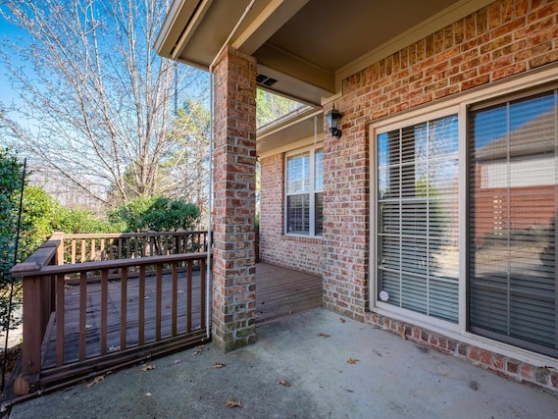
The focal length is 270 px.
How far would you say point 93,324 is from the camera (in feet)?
10.2

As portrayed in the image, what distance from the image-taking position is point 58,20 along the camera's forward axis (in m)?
8.02

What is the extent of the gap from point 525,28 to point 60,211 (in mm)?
7545

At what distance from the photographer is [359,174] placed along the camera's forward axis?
320 centimetres

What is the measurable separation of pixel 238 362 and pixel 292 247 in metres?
4.00

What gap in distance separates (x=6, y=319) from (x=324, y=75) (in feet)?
15.1

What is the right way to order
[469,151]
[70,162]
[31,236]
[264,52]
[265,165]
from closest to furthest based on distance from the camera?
[469,151] → [264,52] → [31,236] → [265,165] → [70,162]

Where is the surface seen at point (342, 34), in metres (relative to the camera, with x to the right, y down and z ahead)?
(0.66, -1.78, 2.71)

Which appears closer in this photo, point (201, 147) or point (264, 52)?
point (264, 52)

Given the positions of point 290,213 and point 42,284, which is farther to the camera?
point 290,213

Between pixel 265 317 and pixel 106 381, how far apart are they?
1.68 m

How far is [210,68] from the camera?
113 inches

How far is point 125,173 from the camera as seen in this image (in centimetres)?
924

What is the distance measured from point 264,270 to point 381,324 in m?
3.52

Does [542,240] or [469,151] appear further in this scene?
[469,151]

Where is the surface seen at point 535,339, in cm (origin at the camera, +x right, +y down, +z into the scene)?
(198, 100, 200)

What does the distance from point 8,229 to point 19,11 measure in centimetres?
833

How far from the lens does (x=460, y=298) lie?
94.1 inches

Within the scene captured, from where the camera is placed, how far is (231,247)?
2.55 metres

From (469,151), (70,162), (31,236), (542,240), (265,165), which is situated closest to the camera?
(542,240)

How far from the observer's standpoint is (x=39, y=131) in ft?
26.5

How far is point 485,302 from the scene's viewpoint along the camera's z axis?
228cm

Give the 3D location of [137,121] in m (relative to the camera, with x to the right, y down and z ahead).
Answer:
(-4.78, -2.99, 9.16)
